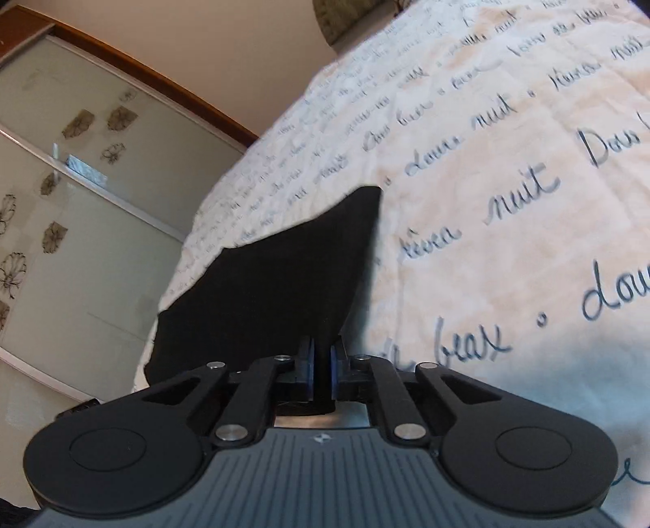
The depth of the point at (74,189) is 88.8cm.
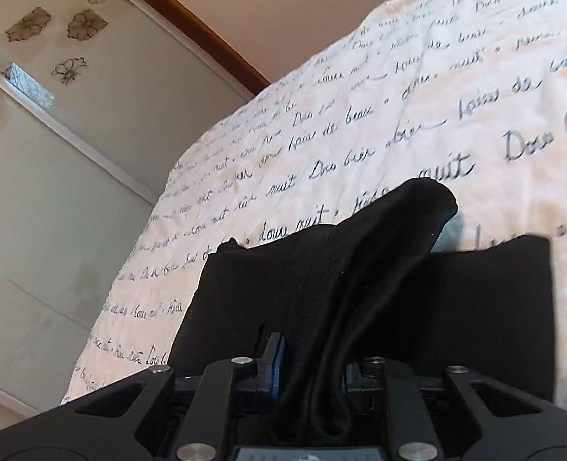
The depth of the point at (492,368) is 12.8cm.
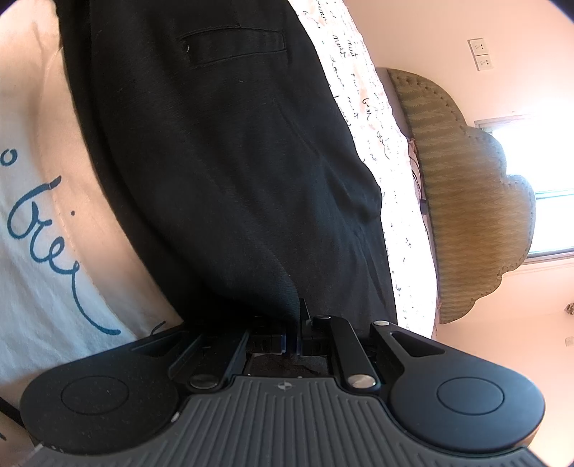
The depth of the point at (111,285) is 8.0cm.
